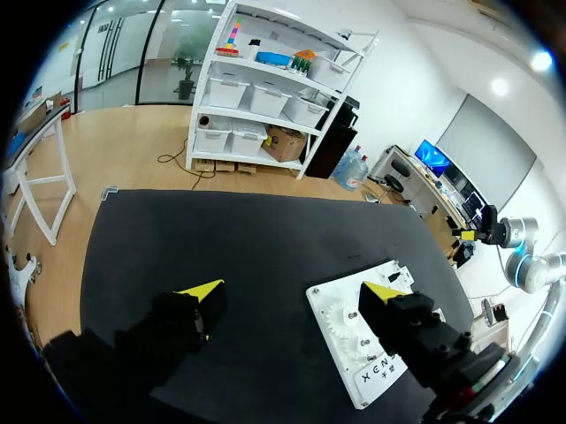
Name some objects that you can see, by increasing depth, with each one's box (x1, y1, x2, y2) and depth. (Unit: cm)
white plastic bin: [209, 73, 249, 109], 105.8 cm
white plastic bin: [308, 56, 351, 91], 109.8 cm
white plastic bin: [250, 81, 292, 117], 116.9 cm
white storage shelf: [197, 94, 320, 136], 119.2 cm
white plastic bin: [195, 117, 233, 153], 127.9 cm
white plastic bin: [283, 95, 329, 128], 129.1 cm
white plastic bin: [232, 119, 267, 156], 139.4 cm
cardboard box: [195, 159, 215, 171], 141.1 cm
cardboard box: [216, 160, 235, 171], 146.2 cm
cardboard box: [262, 125, 306, 163], 156.9 cm
cardboard box: [238, 163, 256, 173], 157.5 cm
white storage shelf: [193, 142, 302, 170], 160.4 cm
black office chair: [365, 159, 410, 203], 193.0 cm
large water bottle: [339, 155, 369, 191], 201.9 cm
large water bottle: [331, 145, 361, 178], 204.3 cm
computer monitor: [416, 140, 451, 178], 233.2 cm
white desk: [371, 146, 470, 228], 242.3 cm

